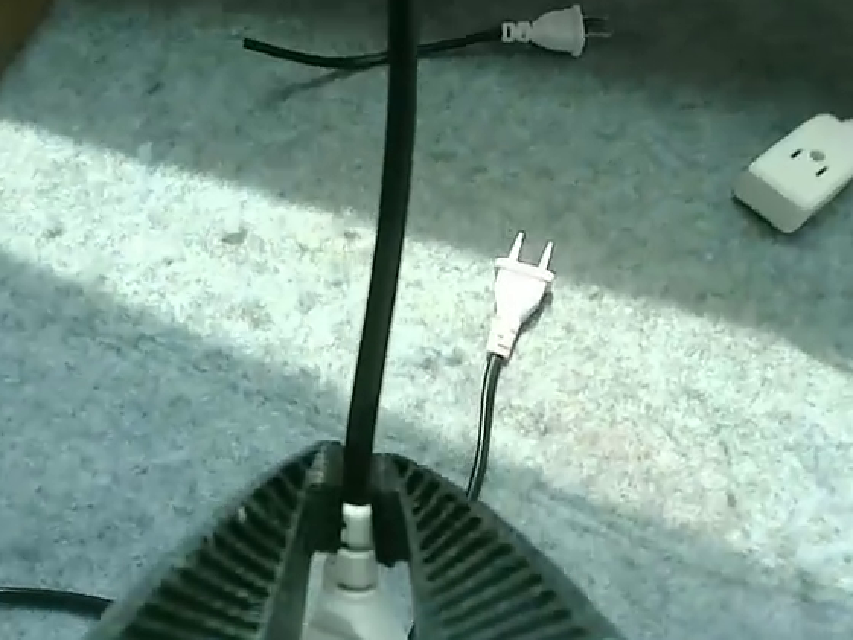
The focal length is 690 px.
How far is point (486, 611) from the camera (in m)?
0.087
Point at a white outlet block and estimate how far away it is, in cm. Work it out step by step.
Location: (805, 171)
Opposite edges: (781, 139), (832, 197)
Size in the image = sqrt((832 - 781)^2 + (197 - 139)^2) = 77 px
Real size ≈ 3.1 cm
Depth = focal length * real size / size in the image = 690 * 3.1 / 77 = 27.8 cm
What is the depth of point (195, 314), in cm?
29.5
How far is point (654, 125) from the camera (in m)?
0.313
